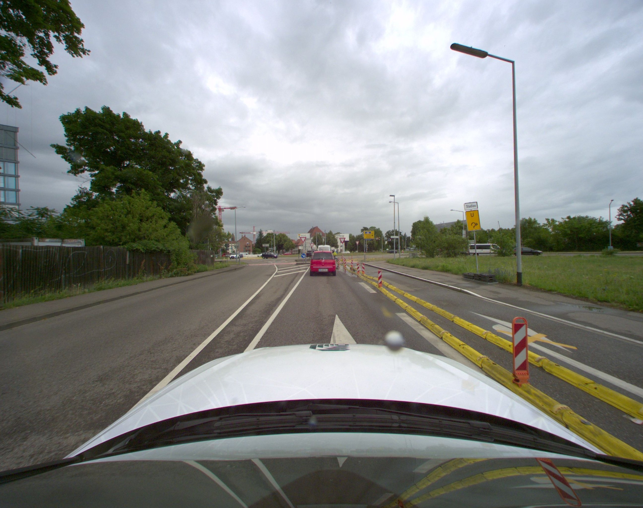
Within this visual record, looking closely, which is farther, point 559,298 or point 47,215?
point 47,215

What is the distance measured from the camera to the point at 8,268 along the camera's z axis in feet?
26.0

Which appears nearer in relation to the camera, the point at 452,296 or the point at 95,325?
the point at 95,325

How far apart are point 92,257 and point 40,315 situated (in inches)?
220

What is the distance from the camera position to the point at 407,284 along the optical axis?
35.5 feet

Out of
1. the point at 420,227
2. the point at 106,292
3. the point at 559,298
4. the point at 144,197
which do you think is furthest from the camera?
the point at 420,227

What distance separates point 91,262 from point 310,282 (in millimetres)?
10161

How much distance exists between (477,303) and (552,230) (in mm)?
70039

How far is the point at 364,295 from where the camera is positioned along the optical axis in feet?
26.7

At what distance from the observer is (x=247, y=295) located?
872 cm

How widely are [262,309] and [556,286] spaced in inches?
379

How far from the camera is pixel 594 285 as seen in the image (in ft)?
24.7

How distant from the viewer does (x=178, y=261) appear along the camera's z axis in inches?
727

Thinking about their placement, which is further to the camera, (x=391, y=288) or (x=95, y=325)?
(x=391, y=288)

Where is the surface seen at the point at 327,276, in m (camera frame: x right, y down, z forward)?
(0.10, 1.45, 14.47)

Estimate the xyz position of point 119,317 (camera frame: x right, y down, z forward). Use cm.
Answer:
(-539, 167, 630)

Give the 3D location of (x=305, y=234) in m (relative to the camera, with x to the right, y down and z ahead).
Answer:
(-3.00, -2.59, 34.21)

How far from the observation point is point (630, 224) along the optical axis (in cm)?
4643

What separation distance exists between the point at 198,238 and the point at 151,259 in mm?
10723

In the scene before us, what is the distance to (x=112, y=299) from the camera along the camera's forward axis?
9049mm

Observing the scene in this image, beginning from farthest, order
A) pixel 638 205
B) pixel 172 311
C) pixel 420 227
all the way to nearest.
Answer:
1. pixel 638 205
2. pixel 420 227
3. pixel 172 311

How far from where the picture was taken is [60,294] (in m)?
9.22

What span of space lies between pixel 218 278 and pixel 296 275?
16.9 feet
